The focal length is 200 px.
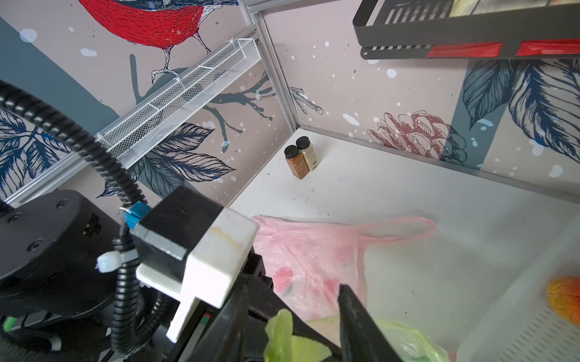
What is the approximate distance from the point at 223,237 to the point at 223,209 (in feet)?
0.043

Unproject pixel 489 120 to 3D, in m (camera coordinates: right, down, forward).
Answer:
(0.443, -0.122, 0.453)

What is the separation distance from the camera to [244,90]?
0.696 m

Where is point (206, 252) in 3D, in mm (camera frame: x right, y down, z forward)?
(-35, 29, 85)

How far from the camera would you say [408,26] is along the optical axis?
277mm

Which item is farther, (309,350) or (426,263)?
(426,263)

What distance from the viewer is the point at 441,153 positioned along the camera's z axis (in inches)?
22.25

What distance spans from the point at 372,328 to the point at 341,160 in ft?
2.045

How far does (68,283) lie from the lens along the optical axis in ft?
0.397

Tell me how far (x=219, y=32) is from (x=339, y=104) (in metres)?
0.415

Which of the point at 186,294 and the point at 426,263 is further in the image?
the point at 426,263

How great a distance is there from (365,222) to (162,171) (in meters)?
0.583

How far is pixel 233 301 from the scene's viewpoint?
3.24 inches

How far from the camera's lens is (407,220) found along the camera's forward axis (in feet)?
1.599

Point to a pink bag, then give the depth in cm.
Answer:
(314, 250), 51.8 cm

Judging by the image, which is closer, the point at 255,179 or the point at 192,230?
the point at 192,230

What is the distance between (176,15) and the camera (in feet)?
1.648

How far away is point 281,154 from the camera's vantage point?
0.786 meters
